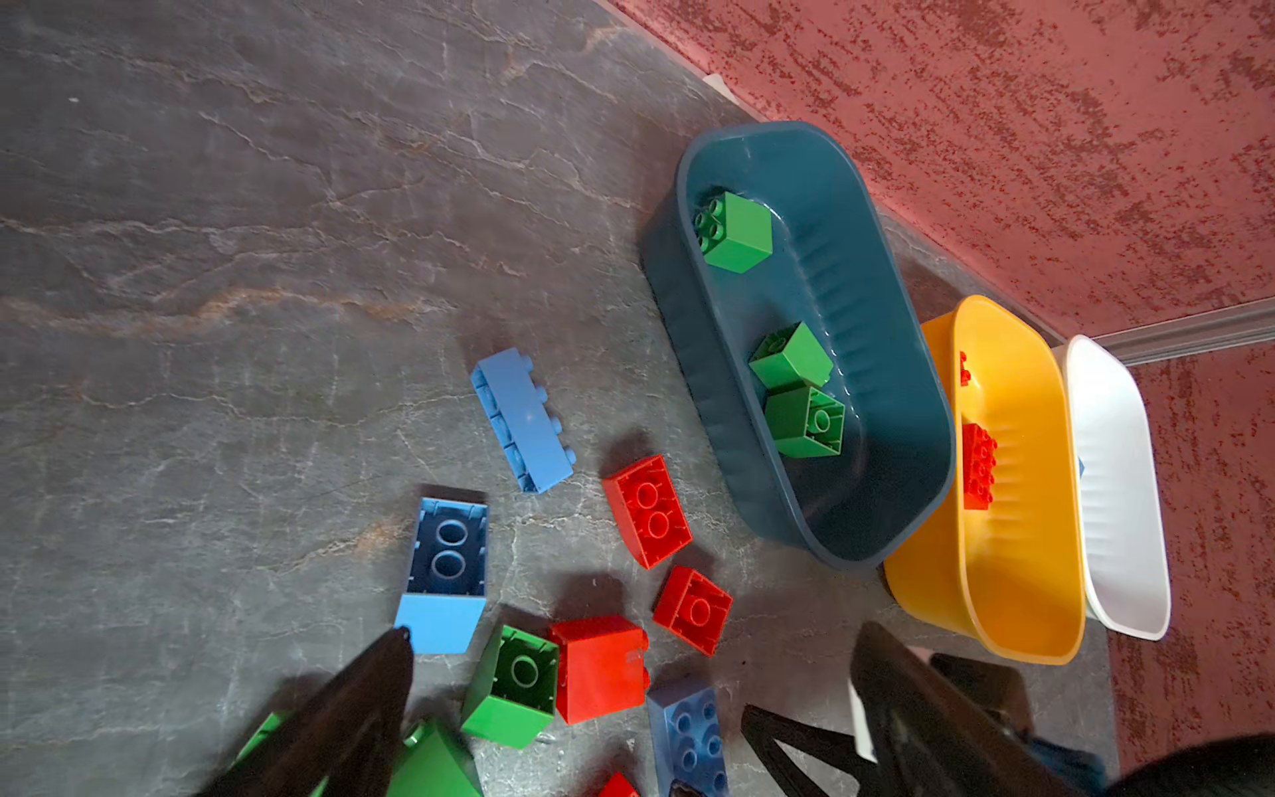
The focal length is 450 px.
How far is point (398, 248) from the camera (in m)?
0.23
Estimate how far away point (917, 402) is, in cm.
31.6
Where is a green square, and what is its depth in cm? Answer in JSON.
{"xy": [790, 360], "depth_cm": 28.9}
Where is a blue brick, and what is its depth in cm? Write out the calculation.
Pixel: (511, 400)
Edges: (493, 355), (554, 484)
Span in the image = sqrt((554 - 493)^2 + (484 - 355)^2) = 143 px
Actual span: about 6.3 cm
Distance = focal length * actual span / span in the image = 450 * 6.3 / 143 = 19.8 cm
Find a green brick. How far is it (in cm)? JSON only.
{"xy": [511, 695], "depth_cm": 19.7}
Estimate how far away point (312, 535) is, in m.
0.19
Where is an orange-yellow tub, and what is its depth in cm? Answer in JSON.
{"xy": [985, 574], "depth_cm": 39.4}
